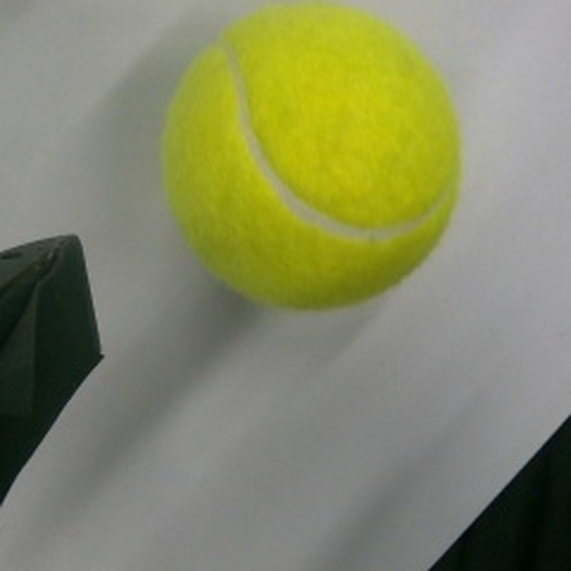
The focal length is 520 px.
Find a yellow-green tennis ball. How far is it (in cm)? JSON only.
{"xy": [308, 141], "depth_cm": 9.1}
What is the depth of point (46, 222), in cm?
14.0
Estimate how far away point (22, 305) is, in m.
0.068
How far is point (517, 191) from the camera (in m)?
0.173
